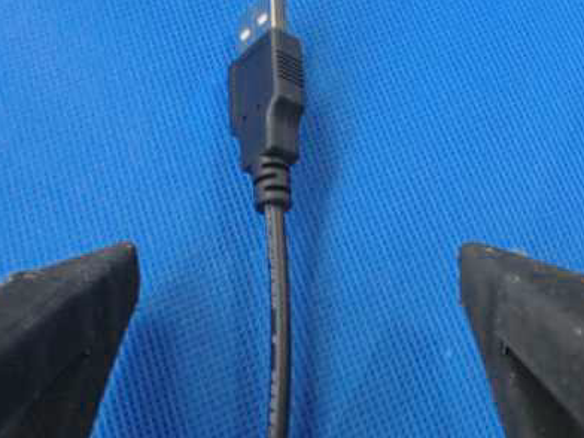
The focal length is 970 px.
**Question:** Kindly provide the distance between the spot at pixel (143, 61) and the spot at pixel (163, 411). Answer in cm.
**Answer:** around 7.5 cm

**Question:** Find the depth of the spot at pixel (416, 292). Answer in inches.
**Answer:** around 7.2 in

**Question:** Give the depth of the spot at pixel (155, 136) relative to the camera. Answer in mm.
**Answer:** around 194 mm

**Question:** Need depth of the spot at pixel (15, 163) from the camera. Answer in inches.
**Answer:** around 7.5 in

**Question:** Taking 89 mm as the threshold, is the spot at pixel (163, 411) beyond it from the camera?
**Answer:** yes

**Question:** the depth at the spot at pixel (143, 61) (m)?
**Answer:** around 0.203 m

